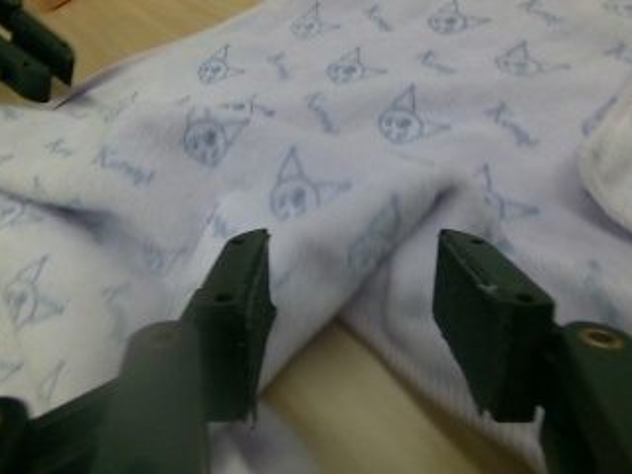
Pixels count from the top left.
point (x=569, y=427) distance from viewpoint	0.062 m
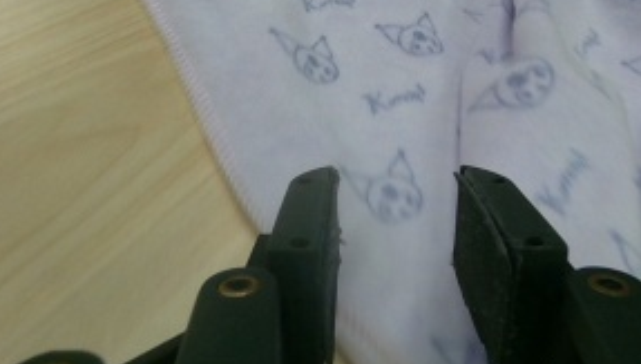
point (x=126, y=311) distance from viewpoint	0.125 m
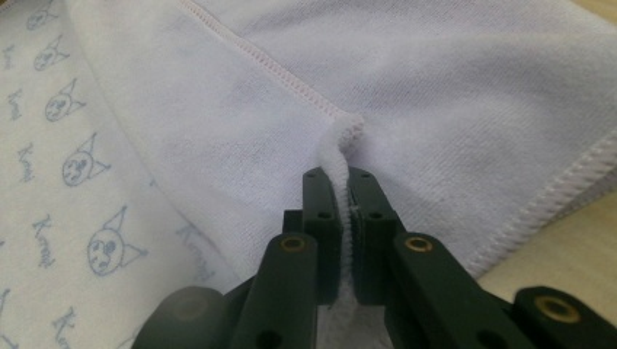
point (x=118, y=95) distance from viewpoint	0.180 m
